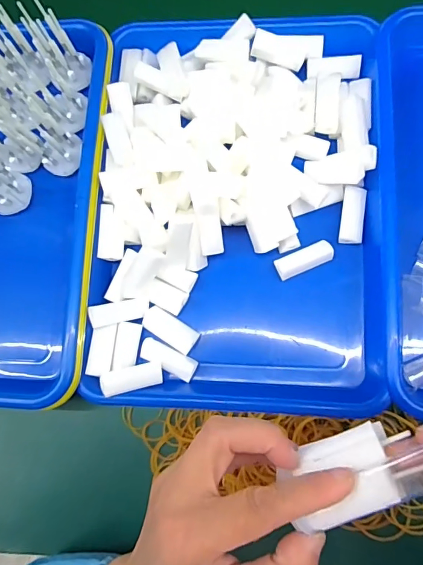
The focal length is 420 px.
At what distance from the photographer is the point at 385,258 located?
1.034ft

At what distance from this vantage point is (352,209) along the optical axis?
34.3cm

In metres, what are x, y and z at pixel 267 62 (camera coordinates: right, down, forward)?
(0.049, -0.192, 0.374)

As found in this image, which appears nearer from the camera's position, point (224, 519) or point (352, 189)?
point (224, 519)

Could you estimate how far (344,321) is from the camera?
0.338 meters

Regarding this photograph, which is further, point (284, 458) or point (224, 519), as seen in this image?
point (284, 458)

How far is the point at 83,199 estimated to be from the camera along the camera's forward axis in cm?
34.1

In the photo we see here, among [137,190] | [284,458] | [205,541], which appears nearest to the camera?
[205,541]

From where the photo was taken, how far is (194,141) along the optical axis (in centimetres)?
34.8

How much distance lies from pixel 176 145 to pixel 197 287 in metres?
0.119

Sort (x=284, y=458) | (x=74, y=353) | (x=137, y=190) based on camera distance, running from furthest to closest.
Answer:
1. (x=137, y=190)
2. (x=74, y=353)
3. (x=284, y=458)

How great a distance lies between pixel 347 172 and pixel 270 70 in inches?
4.74

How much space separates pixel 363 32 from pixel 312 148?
0.106 meters

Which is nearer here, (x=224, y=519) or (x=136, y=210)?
(x=224, y=519)

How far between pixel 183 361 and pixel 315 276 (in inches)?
5.08

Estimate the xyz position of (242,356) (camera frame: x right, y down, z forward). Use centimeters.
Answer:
(2.5, 6.0, 33.8)

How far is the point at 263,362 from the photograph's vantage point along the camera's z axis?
0.335 metres

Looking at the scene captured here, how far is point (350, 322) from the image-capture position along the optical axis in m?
0.337

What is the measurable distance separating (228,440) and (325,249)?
0.191 meters

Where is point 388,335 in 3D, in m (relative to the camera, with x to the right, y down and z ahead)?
(0.129, 0.039, 0.304)

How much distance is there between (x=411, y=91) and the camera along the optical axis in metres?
0.367

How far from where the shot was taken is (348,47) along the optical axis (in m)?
0.367

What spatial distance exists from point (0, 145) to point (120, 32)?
146 mm
